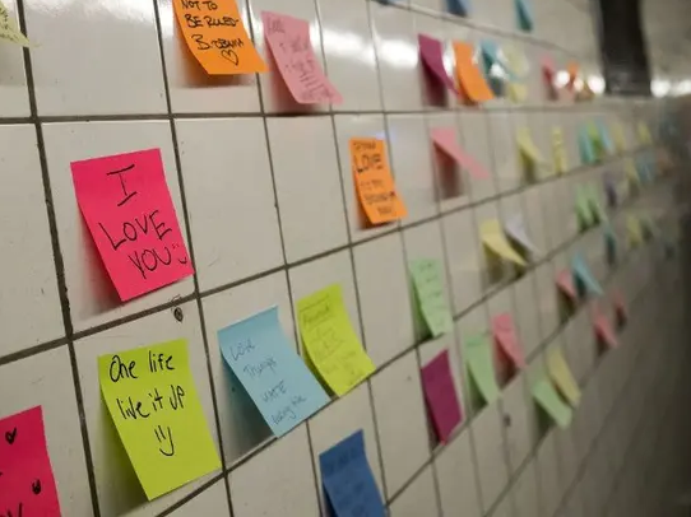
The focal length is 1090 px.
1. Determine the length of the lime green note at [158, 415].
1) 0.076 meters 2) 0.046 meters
1)
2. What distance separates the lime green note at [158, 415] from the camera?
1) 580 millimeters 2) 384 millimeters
1)
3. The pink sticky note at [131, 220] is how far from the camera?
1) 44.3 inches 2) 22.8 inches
2)
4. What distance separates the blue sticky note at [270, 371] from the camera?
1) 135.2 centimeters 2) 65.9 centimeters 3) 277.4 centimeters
2)
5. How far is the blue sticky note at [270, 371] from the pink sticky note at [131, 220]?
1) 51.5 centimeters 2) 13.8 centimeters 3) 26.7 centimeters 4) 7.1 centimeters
2)
